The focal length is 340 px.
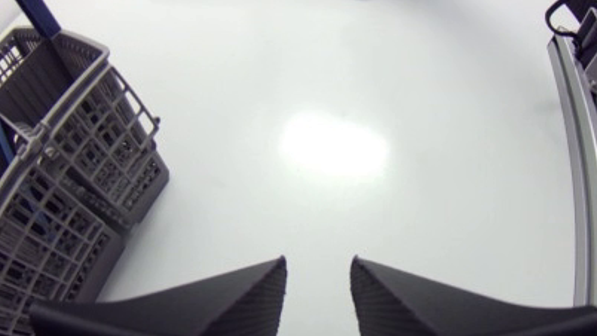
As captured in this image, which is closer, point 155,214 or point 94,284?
point 94,284

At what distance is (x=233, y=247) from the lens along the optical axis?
21.2 centimetres

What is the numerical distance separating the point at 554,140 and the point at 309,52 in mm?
253

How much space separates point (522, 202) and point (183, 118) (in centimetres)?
28.4

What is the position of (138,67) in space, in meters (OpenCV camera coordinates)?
(-0.164, -0.103, 0.306)

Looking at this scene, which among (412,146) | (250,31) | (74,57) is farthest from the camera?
(250,31)

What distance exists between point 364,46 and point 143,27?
0.255m

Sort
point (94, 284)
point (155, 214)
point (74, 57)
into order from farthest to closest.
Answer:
point (155, 214) → point (94, 284) → point (74, 57)

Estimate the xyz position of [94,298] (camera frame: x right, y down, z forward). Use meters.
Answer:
(-0.142, 0.087, 0.188)

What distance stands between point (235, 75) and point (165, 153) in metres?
0.096

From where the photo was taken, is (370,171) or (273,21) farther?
(273,21)

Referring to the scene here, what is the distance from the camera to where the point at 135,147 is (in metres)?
0.186

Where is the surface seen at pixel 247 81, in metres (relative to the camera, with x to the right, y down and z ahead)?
(-0.046, -0.077, 0.288)

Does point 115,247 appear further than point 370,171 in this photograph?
No

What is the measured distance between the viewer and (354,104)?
27.1 cm

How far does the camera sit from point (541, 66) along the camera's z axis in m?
0.310

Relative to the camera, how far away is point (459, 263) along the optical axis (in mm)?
201

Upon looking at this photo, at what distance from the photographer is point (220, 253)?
210 millimetres

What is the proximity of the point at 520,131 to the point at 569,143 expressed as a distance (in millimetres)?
61

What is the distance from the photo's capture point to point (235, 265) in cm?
20.6

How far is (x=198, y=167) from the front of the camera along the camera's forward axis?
0.244 m

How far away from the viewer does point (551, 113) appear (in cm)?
27.2

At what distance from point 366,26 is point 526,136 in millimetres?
196
